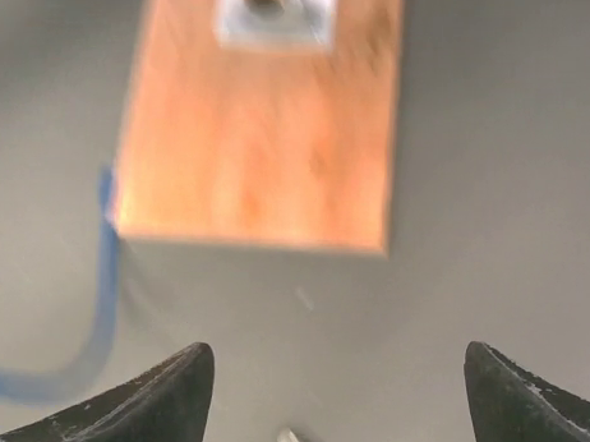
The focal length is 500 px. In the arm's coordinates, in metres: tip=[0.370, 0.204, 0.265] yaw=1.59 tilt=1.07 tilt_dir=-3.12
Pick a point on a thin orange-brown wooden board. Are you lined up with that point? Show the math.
Thin orange-brown wooden board: at (250, 147)
Where the gripper would land if lowered vertically: (343, 375)
Gap right in the image ≈ -0.077 m
Gap up in the image ≈ 0.185 m
Image right, in the arm's axes = (cos(yaw), sin(yaw)) = (cos(1.59), sin(1.59)) = (-0.019, 1.000)
Image up, in the arm's axes = (-sin(yaw), cos(yaw)) = (-1.000, -0.019)
Move = gap right × image right + gap up × image up = -0.077 × (-0.019, 1.000) + 0.185 × (-1.000, -0.019) = (-0.184, -0.081) m
Goal = tip + move = (0.370, 0.204) + (-0.184, -0.081) = (0.186, 0.123) m
Distance to move = √((-0.184)² + (-0.081)²) = 0.201 m
Lined up (within 0.02 m)? 0.201 ≥ 0.02, so no
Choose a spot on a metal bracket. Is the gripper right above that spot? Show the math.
Metal bracket: at (264, 10)
Where the gripper would land if lowered vertically: (343, 375)
Gap right in the image ≈ -0.069 m
Gap up in the image ≈ 0.309 m
Image right, in the arm's axes = (cos(yaw), sin(yaw)) = (cos(1.59), sin(1.59)) = (-0.019, 1.000)
Image up, in the arm's axes = (-sin(yaw), cos(yaw)) = (-1.000, -0.019)
Move = gap right × image right + gap up × image up = -0.069 × (-0.019, 1.000) + 0.309 × (-1.000, -0.019) = (-0.308, -0.075) m
Goal = tip + move = (0.370, 0.204) + (-0.308, -0.075) = (0.062, 0.129) m
Distance to move = √((-0.308)² + (-0.075)²) = 0.317 m
Lined up (within 0.02 m)? 0.317 ≥ 0.02, so no
